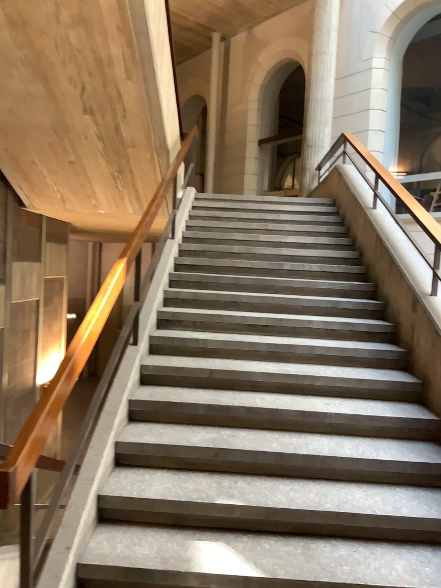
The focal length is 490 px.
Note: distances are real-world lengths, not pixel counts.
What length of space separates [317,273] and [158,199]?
1.79 meters

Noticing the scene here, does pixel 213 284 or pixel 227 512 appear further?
pixel 213 284

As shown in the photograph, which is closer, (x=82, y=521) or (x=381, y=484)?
(x=82, y=521)

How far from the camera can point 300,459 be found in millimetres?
2750

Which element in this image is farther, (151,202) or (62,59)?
(62,59)

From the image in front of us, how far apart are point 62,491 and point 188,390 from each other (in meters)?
1.29

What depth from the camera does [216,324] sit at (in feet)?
13.3

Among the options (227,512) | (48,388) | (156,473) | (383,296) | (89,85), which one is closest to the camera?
(48,388)

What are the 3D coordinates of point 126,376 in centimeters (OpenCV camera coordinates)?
(-55, 52, 288)

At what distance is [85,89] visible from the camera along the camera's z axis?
4.81 m

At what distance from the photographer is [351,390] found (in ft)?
11.1

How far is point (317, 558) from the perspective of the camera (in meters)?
2.26

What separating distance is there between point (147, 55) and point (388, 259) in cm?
279

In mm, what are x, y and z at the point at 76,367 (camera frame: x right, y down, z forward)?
(-602, 335, 2053)

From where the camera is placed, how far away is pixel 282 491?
257cm

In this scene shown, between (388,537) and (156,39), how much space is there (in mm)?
4098

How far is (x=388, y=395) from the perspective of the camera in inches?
132

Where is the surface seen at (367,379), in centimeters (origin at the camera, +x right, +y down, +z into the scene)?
(106, 66, 352)

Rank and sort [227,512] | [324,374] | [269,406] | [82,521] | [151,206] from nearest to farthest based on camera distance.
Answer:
[82,521], [227,512], [269,406], [324,374], [151,206]

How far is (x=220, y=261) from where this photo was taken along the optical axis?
4988 millimetres

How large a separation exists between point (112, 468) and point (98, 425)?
26cm

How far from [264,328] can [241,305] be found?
1.20 feet

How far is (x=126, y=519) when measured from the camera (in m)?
2.48
